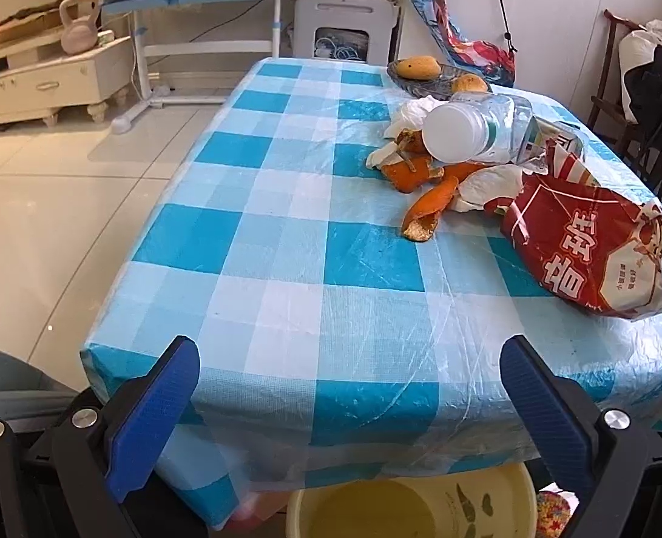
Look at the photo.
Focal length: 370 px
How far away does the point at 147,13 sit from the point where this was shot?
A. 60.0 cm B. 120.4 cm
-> B.
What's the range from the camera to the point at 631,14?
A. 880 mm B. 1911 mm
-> A.
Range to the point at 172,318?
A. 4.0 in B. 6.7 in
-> B.
